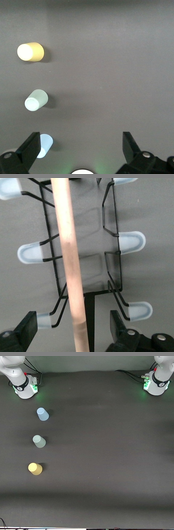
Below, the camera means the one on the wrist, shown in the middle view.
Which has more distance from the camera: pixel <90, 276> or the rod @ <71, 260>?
pixel <90, 276>

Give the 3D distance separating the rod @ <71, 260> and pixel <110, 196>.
roughly 20.1 cm

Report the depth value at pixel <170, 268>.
roughly 30.0 cm

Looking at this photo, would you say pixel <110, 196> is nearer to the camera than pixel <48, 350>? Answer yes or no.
yes

